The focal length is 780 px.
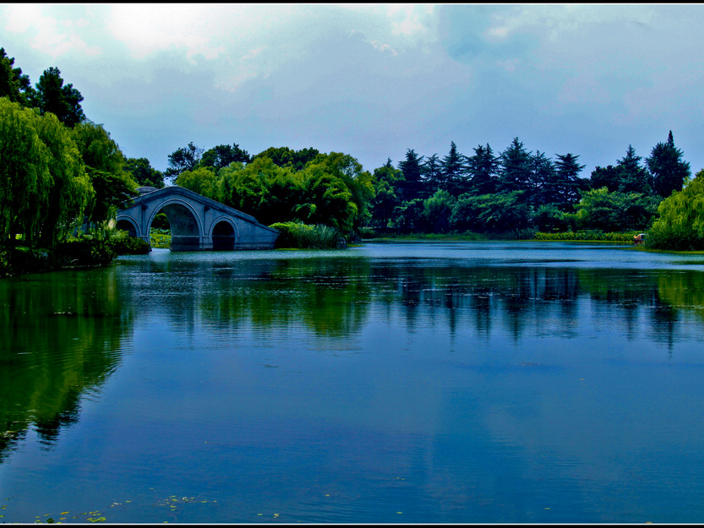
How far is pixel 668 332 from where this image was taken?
1263 cm

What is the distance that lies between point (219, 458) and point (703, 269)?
28532mm

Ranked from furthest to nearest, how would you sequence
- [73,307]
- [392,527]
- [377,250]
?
[377,250]
[73,307]
[392,527]

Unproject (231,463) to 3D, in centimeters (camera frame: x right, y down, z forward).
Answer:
(-91, 150, 589)

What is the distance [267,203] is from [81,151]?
90.7ft

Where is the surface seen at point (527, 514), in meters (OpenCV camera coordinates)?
(1.12, 1.60, 4.99)

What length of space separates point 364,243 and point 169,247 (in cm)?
2091

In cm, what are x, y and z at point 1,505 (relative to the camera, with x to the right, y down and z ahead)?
(-228, 157, 511)

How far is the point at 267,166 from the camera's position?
79.2m

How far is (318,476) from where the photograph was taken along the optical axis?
562 centimetres

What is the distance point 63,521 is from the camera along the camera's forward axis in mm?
4835

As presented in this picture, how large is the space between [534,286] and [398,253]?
93.6 ft

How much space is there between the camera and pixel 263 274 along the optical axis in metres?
28.6

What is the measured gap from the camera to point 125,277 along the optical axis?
26.5m

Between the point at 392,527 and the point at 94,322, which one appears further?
the point at 94,322

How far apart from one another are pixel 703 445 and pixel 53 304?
14109mm

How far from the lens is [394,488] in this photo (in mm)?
5397

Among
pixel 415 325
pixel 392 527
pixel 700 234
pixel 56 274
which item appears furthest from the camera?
pixel 700 234

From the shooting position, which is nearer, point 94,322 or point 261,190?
point 94,322

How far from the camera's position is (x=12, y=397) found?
8021 millimetres

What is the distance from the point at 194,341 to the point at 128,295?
8.54 m

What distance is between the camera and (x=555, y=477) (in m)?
5.59

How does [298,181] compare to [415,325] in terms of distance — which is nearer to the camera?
[415,325]
